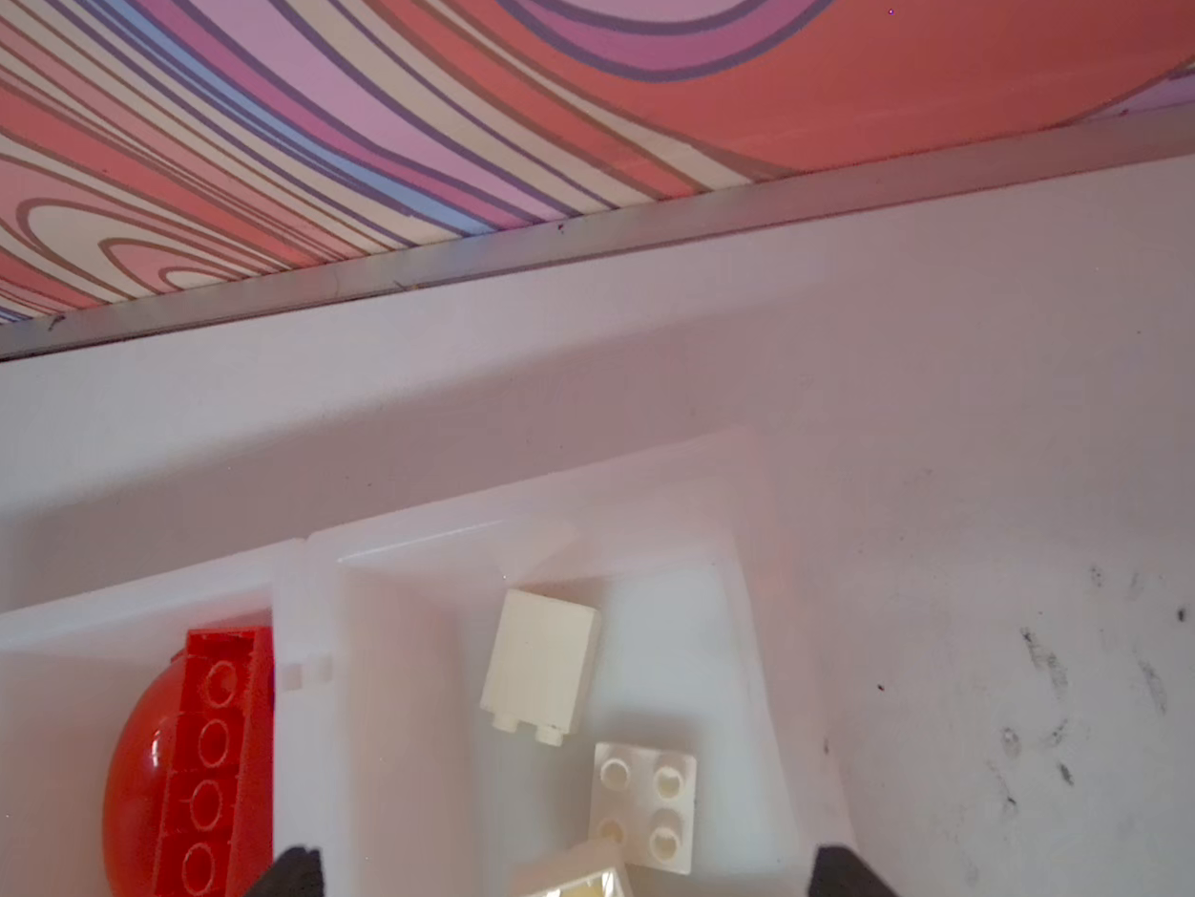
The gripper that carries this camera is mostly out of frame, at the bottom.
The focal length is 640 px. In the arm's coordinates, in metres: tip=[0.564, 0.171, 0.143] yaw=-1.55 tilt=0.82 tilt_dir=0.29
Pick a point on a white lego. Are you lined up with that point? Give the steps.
White lego: pixel (640, 812)
Spot straight below the gripper: (653, 808)
Error right in the image ≈ -0.004 m
Error up in the image ≈ -0.001 m
Image right, in the arm's axes = (cos(yaw), sin(yaw)) = (cos(-1.55), sin(-1.55)) = (0.021, -1.000)
Image up, in the arm's axes = (-sin(yaw), cos(yaw)) = (1.000, 0.021)
Move = error right × image right + error up × image up = -0.004 × (0.021, -1.000) + (-0.001) × (1.000, 0.021) = (-0.001, 0.004) m
New position = tip + move = (0.564, 0.171) + (-0.001, 0.004) = (0.563, 0.175) m
Distance to move = √((-0.001)² + 0.004²) = 0.004 m
Lined up (within 0.02 m)? 0.004 < 0.02, so yes
